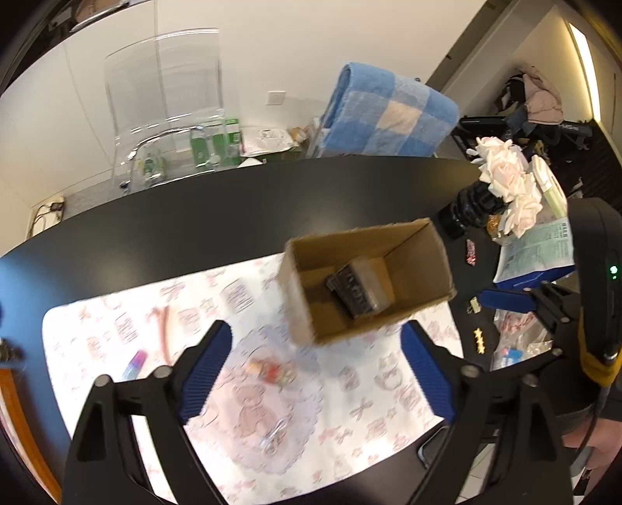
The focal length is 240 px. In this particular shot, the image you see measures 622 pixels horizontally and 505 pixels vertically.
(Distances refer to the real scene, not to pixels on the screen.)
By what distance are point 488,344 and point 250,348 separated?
18.70 inches

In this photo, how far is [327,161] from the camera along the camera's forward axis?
0.437 meters

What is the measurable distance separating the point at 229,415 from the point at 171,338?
0.130 m

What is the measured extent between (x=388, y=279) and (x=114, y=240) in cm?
45.2

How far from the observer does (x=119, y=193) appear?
2.852 ft

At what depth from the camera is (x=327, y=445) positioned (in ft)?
0.882

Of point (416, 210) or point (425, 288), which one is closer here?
point (425, 288)

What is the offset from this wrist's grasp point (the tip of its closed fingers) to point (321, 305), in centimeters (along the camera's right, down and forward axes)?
(1.0, 3.3, 20.7)

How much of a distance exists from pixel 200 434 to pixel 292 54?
48.92 inches

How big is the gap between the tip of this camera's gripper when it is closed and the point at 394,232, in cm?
18.6

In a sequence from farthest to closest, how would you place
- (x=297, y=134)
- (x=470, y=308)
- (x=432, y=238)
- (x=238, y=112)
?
(x=297, y=134), (x=238, y=112), (x=470, y=308), (x=432, y=238)

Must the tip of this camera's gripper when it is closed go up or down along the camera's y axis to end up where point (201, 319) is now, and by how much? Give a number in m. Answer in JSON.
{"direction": "down", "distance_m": 0.048}

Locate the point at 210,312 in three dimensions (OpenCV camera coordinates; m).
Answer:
(-0.142, 0.072, 0.297)

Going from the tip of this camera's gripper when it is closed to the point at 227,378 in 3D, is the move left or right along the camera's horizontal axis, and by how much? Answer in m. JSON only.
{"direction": "left", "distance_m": 0.116}

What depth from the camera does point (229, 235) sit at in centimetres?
33.9

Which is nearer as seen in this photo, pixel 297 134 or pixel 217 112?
pixel 217 112

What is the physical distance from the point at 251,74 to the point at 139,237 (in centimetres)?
92.6

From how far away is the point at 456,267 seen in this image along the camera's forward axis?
1.422ft

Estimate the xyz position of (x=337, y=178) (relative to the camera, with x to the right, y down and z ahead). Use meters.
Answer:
(0.041, -0.149, 0.426)

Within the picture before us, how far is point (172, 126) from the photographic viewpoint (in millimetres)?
854

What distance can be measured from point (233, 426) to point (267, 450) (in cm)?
6.1

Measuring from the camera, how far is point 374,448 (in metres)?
0.279

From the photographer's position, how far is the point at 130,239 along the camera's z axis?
29.4 centimetres

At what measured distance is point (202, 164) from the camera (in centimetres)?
105.3

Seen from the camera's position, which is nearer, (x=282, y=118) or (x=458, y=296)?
(x=458, y=296)

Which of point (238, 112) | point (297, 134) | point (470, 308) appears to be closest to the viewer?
point (470, 308)

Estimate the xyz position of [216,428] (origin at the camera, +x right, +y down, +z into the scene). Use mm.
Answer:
(-134, 230, 243)
